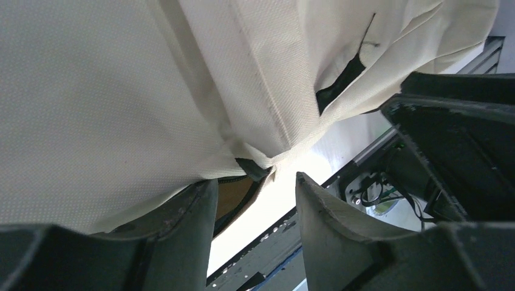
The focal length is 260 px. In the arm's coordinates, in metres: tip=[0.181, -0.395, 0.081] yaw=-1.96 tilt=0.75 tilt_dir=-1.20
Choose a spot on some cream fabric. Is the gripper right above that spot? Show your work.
Cream fabric: pixel (156, 88)
Spot straight below the gripper: (256, 177)
Gap right in the picture ~ -0.048 m
Gap up in the picture ~ 0.056 m
Picture right, in the arm's axes = (cos(yaw), sin(yaw)) = (cos(-1.96), sin(-1.96)) = (-0.379, -0.925)
Picture up, in the arm's axes = (-sin(yaw), cos(yaw)) = (0.925, -0.379)
Move = gap right * picture right + gap up * picture up = -0.048 * (-0.379, -0.925) + 0.056 * (0.925, -0.379) = (0.070, 0.023) m
Target = tip + move = (0.181, -0.395) + (0.070, 0.023) = (0.251, -0.372) m
Distance to move = sqrt(0.070**2 + 0.023**2) = 0.074 m
Lined up (within 0.02 m)? 0.074 >= 0.02, so no
